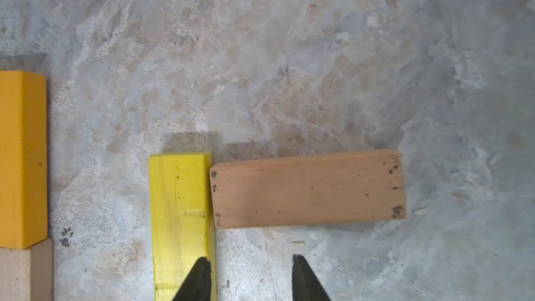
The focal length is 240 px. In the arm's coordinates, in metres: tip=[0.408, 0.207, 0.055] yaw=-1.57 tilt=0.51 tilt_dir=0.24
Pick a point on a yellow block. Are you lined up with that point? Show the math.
Yellow block: pixel (14, 93)
Going straight down, the gripper lands at: (258, 228)
Offset right in the picture ≈ -0.133 m
Offset up in the picture ≈ 0.069 m
Picture right, in the arm's axes = (cos(yaw), sin(yaw)) = (cos(-1.57), sin(-1.57)) = (0.001, -1.000)
Picture up, in the arm's axes = (-sin(yaw), cos(yaw)) = (1.000, 0.001)
Move = offset right × picture right + offset up × picture up = -0.133 × (0.001, -1.000) + 0.069 × (1.000, 0.001) = (0.069, 0.133) m
Target = tip + move = (0.408, 0.207) + (0.069, 0.133) = (0.477, 0.340) m
Length of the move = √(0.069² + 0.133²) = 0.150 m
Lined up (within 0.02 m)? 0.150 ≥ 0.02, so no
